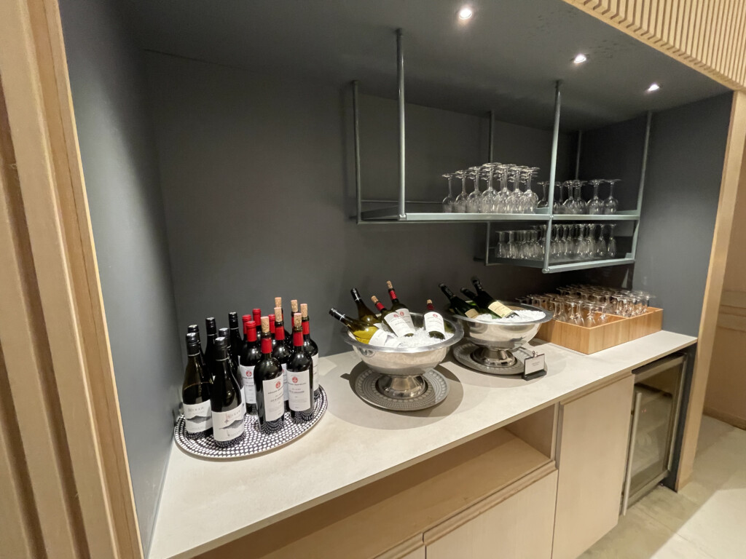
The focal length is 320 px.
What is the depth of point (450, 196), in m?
1.43
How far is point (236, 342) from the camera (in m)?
1.10
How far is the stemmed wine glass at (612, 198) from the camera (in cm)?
176.8
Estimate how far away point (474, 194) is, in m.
1.33
